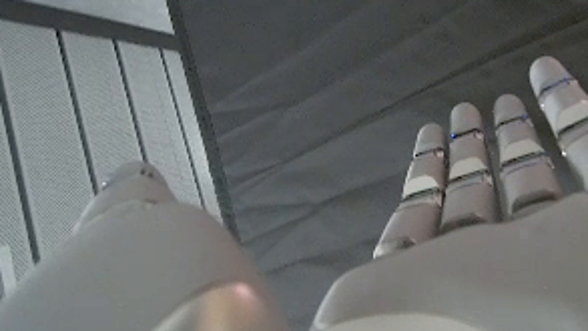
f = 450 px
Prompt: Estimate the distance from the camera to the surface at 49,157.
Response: Approximately 143 cm

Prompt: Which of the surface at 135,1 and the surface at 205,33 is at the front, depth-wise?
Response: The surface at 205,33

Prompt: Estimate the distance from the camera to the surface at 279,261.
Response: Approximately 81 cm

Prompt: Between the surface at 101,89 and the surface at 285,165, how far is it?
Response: Approximately 103 cm

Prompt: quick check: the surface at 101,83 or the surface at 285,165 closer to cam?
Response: The surface at 285,165

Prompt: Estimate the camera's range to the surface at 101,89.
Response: Approximately 161 cm

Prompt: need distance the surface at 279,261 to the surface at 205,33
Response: Approximately 43 cm

